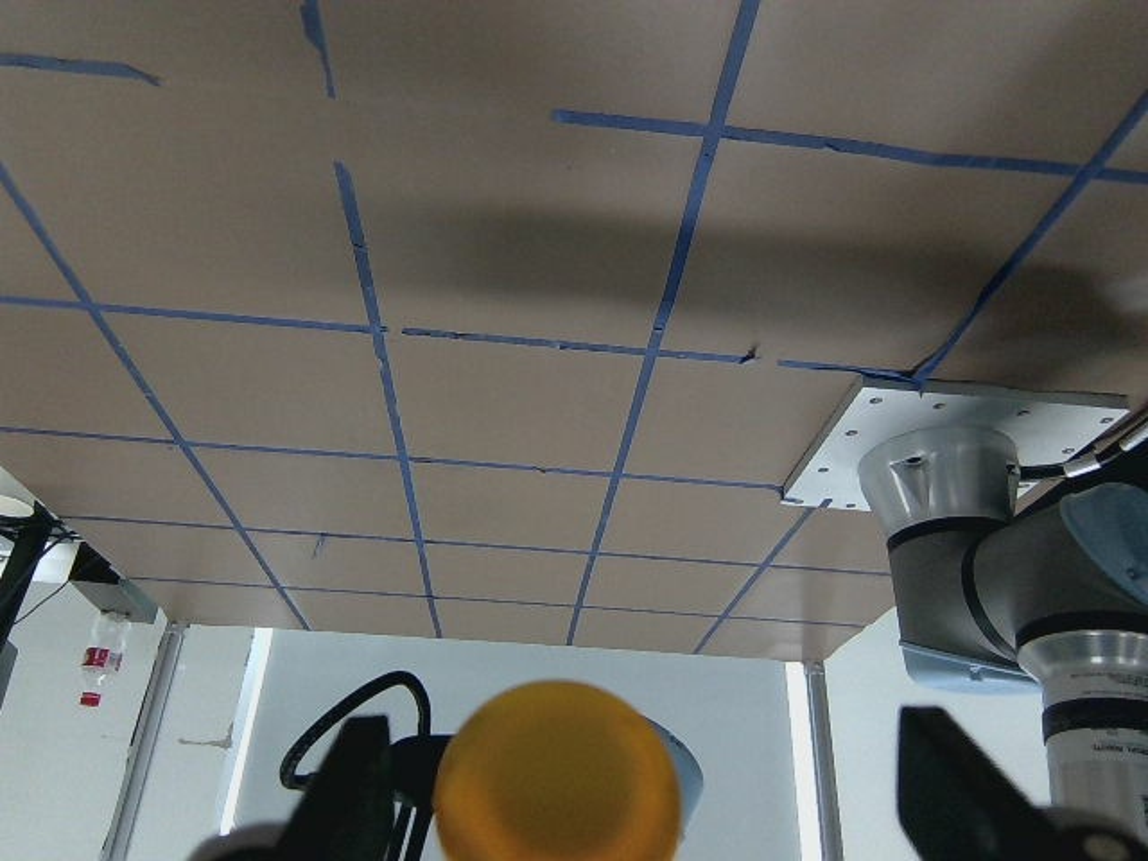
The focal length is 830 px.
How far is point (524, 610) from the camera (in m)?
1.368
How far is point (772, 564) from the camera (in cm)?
115.3
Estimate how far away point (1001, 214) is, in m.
0.570
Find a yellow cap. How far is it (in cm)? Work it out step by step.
Location: (556, 772)
Edges: (438, 771), (673, 771)
Apparent span = 673 − 438 = 235 px
Actual span ≈ 4.8 cm
Depth = focal length × actual span / apparent span = 830 × 4.8 / 235 = 17.0 cm
